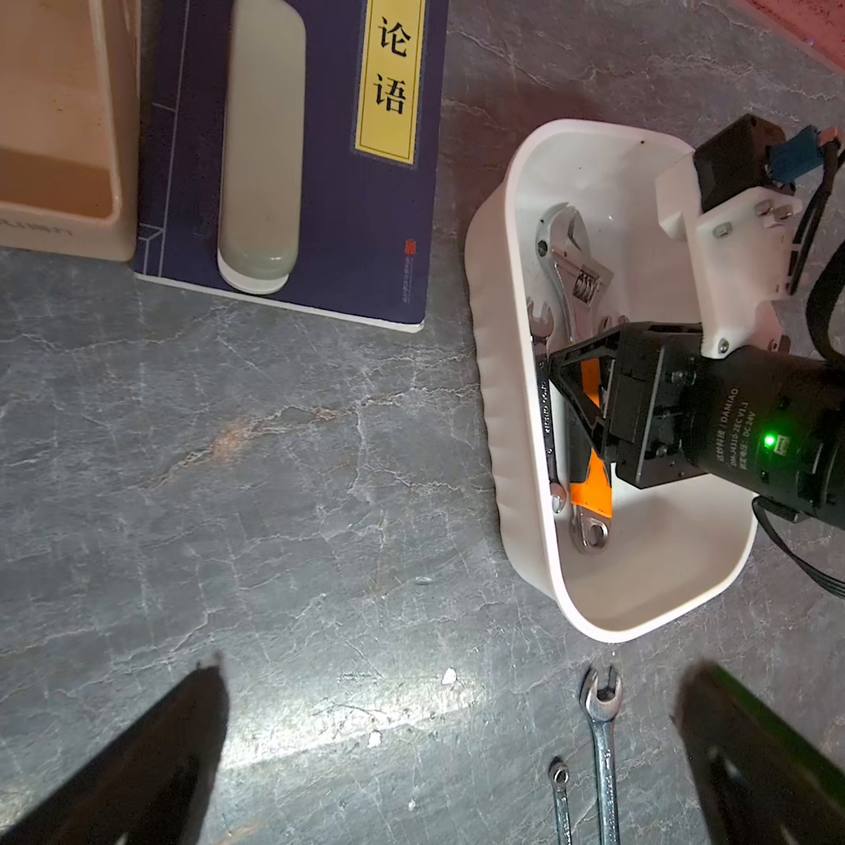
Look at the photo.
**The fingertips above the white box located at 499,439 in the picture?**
no

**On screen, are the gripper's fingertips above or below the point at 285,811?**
above

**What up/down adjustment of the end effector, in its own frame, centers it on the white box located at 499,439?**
down 39 mm

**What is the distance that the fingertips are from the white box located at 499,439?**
173 mm

